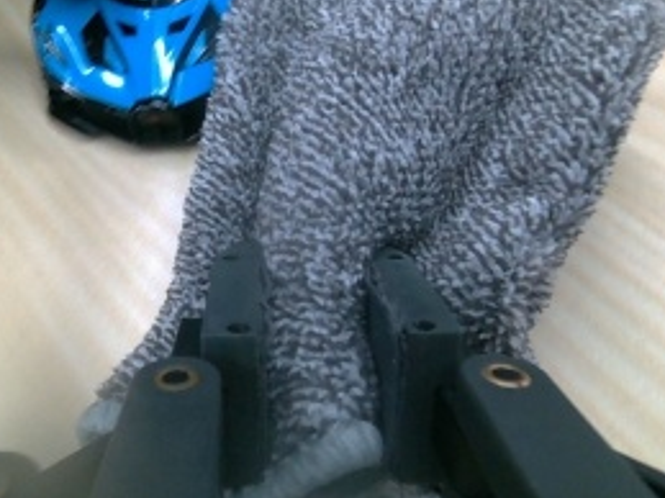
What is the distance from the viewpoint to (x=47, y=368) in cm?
12.0

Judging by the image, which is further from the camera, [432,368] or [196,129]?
[196,129]

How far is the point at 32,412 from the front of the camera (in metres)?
0.114

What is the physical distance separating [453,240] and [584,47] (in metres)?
0.039

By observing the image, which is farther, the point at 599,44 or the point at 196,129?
the point at 196,129

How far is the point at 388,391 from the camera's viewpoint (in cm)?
7.8

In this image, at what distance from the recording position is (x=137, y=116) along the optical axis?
143mm

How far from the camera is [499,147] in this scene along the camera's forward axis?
0.323 feet

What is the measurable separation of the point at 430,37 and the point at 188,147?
7.9 centimetres

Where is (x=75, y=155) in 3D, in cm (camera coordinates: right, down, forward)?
(-7.3, -2.7, 15.0)

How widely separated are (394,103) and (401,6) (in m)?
0.019

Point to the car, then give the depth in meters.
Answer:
[127,47], 0.145 meters

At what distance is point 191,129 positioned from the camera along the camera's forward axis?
0.497 ft

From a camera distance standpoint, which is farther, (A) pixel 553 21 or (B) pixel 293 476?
(A) pixel 553 21

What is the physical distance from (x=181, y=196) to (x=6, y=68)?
0.079m

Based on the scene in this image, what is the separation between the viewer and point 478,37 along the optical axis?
10.2 centimetres

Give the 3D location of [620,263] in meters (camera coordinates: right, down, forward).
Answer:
(0.069, 0.004, 0.145)

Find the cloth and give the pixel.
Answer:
(437, 129)

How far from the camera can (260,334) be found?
70 millimetres
